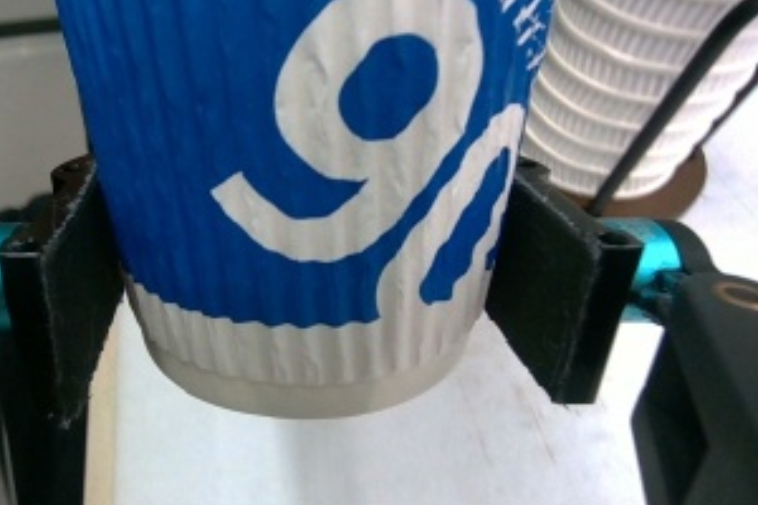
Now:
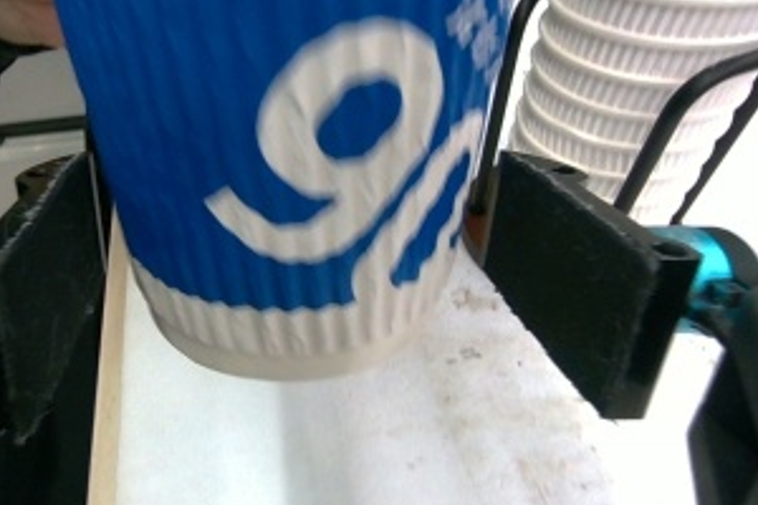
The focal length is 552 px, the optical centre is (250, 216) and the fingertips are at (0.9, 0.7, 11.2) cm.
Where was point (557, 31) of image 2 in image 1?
out of view
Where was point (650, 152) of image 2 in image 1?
[679, 93]
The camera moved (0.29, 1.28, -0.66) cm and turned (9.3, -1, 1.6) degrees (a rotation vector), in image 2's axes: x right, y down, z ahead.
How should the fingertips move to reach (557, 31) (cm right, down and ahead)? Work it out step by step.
In image 1: out of view, so can't triangulate
Depth ≈ 21.2 cm
Right of the camera = (x - centre x) · depth / focal length = (557 - 250) · 21.2 / 552 = 11.8 cm
Down from the camera = (y - centre y) · depth / focal length = (31 - 216) · 21.2 / 552 = -7.1 cm
From the fingertips = (right, down, depth) - fingertips = (11.8, -7.1, 21.2) - (0.9, 0.7, 11.2) = (10.9, -7.8, 10.0) cm
Is that point where the fingertips would close? no
